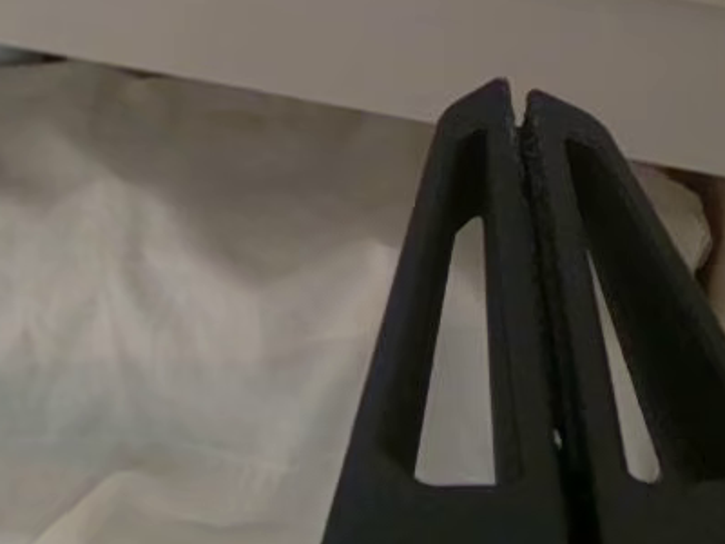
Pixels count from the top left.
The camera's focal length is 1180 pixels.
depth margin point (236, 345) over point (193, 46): 23.1 cm
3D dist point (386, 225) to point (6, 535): 34.1 cm
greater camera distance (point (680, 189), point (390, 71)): Point (680, 189)
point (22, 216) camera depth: 83.1 cm
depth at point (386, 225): 78.5 cm
